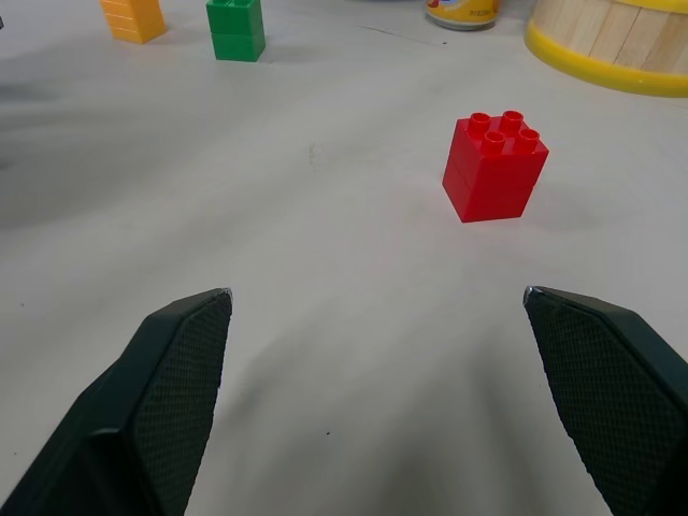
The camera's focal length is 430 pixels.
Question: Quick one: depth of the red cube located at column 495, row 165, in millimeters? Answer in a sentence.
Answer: From the viewpoint of this photo, the red cube located at column 495, row 165 is 169 millimeters away.

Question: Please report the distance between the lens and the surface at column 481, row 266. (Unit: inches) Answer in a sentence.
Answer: In this image, the depth of the surface at column 481, row 266 is roughly 6.7 inches.

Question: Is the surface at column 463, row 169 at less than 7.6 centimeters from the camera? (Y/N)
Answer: N

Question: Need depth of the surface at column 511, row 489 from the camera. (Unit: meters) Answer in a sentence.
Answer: The depth of the surface at column 511, row 489 is 0.111 meters.

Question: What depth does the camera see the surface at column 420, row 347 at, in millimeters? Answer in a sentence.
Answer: The range from the camera to the surface at column 420, row 347 is 144 millimeters.

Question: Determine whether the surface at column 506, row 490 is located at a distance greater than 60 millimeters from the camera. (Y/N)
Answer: Y

